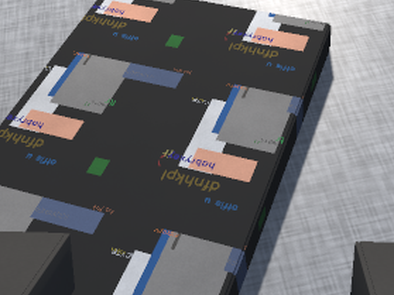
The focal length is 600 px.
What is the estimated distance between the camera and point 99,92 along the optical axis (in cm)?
28.0

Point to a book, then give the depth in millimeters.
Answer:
[140, 171], 248 millimeters

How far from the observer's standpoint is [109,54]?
295 mm

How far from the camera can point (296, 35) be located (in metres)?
0.289

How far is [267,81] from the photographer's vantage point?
27.2cm

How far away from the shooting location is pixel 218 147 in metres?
0.251

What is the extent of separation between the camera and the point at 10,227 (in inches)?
9.39
